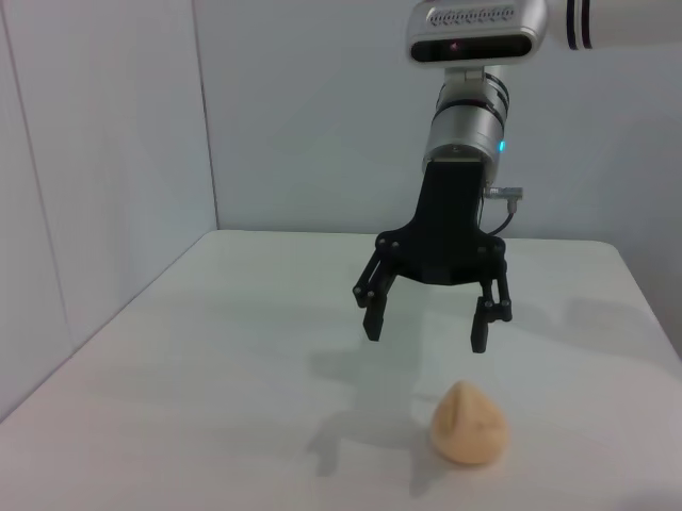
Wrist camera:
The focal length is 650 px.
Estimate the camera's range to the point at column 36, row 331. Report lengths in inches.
24.0 in
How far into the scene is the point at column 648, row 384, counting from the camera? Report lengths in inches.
23.3 in
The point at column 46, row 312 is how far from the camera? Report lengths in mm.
623 mm
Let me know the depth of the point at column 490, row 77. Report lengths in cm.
55.3 cm
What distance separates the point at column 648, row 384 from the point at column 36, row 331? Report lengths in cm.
56.2 cm
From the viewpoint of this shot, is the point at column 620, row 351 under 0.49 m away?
no
